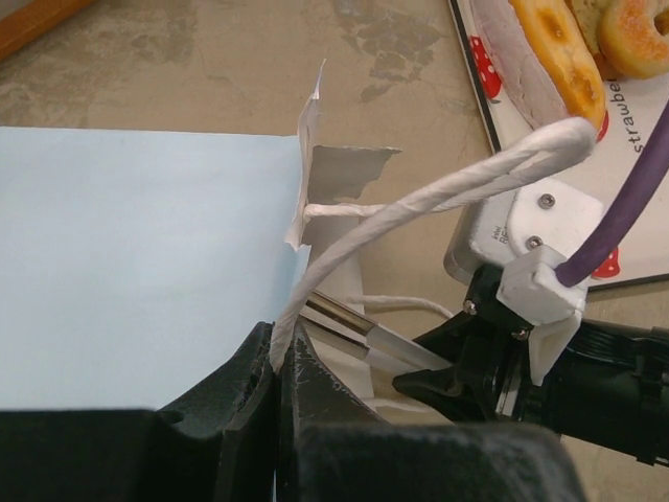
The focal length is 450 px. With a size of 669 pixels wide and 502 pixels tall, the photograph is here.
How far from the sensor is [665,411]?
0.603 ft

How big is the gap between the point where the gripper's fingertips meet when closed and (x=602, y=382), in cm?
13.9

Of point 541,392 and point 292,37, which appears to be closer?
point 541,392

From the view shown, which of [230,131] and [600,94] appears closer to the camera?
[230,131]

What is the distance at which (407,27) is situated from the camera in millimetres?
426

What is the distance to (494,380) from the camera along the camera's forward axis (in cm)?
19.0

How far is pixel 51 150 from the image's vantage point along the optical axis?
30.1cm

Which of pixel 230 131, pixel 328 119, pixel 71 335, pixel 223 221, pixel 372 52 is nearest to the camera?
pixel 71 335

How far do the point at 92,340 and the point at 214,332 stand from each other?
7.4cm

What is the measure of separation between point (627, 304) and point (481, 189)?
14.21 inches

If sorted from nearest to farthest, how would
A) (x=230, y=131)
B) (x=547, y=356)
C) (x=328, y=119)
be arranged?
(x=547, y=356), (x=230, y=131), (x=328, y=119)

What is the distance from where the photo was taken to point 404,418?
32.3cm

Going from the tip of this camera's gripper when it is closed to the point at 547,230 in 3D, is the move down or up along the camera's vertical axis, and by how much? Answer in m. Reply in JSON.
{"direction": "up", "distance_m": 0.033}

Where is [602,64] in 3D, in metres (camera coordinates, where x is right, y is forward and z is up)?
(0.251, 0.439, 0.175)

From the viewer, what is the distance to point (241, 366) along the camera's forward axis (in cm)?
9.8

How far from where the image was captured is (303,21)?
1.319 feet

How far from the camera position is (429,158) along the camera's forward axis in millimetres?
390

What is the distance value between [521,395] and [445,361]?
96mm

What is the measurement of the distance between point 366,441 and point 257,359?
0.249ft

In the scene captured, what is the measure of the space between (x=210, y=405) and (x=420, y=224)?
0.31 m

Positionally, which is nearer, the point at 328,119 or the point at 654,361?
the point at 654,361

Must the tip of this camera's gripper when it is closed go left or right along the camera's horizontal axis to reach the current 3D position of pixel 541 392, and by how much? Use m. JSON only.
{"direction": "right", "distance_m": 0.103}

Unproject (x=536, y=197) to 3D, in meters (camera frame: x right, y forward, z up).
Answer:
(0.073, 0.169, 0.020)

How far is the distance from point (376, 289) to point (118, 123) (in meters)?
0.23

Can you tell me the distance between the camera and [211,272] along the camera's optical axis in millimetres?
294

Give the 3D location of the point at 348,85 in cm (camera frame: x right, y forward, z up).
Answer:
(1.1, 39.3, 14.4)

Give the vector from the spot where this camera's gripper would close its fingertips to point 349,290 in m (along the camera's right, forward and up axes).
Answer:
(0.028, 0.190, -0.004)
